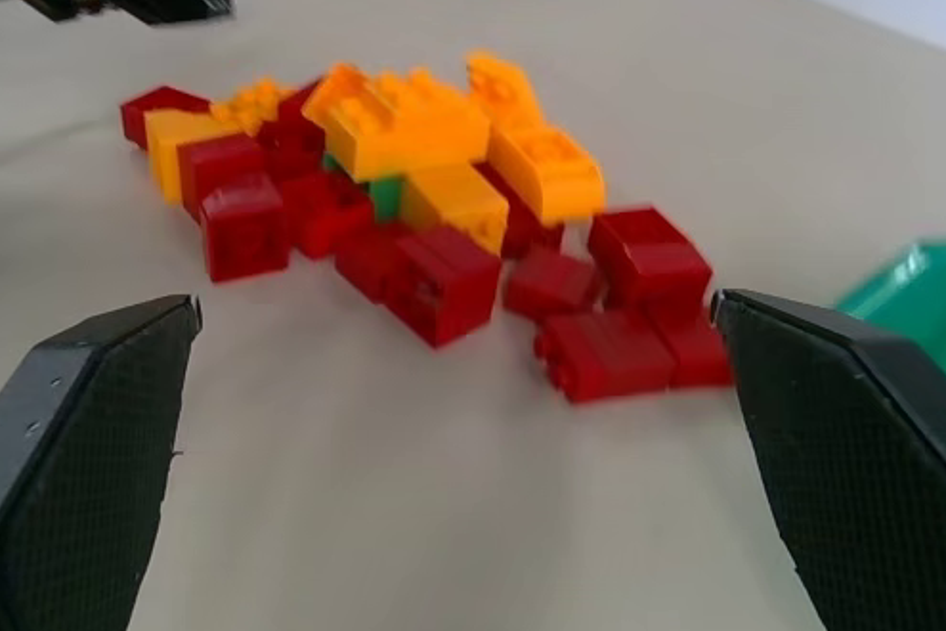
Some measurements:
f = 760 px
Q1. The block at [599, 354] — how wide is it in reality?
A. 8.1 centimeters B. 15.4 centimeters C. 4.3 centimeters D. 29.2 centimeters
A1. C.

